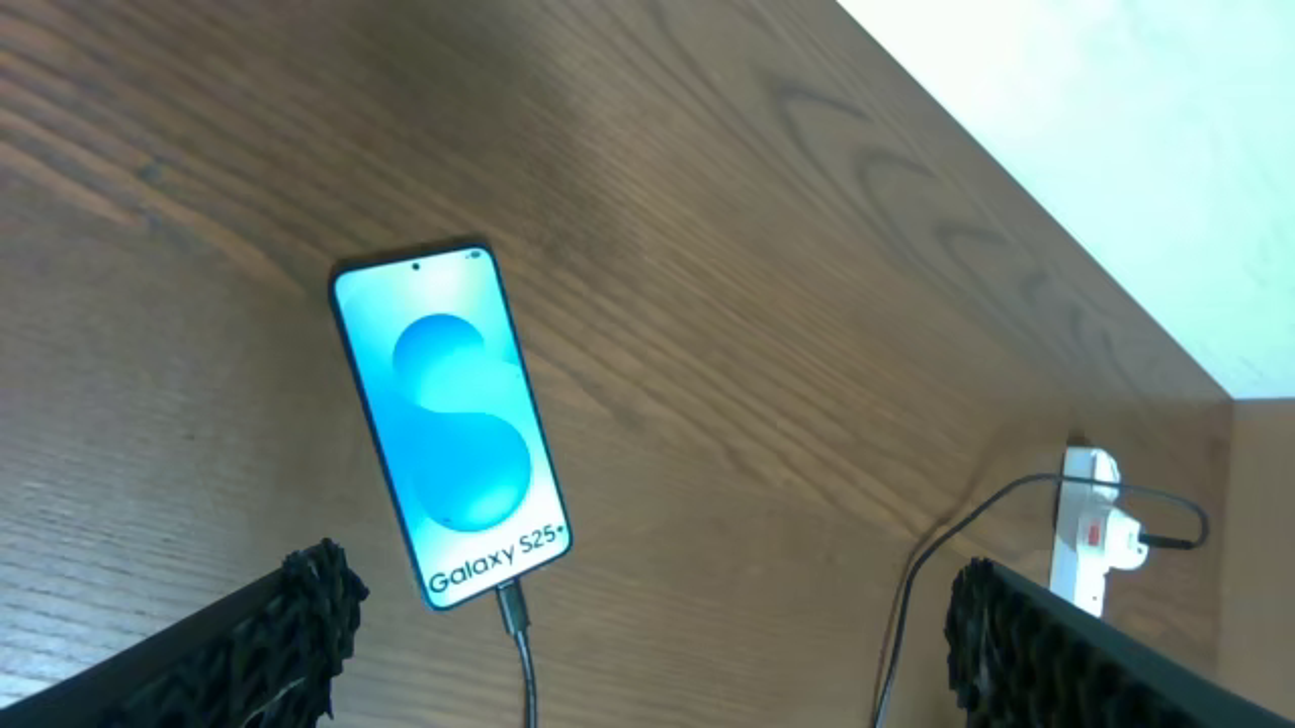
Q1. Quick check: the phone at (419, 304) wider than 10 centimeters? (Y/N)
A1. N

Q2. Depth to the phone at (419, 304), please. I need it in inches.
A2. 11.6 inches, roughly.

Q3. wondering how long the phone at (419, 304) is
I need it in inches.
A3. Maybe 6.3 inches.

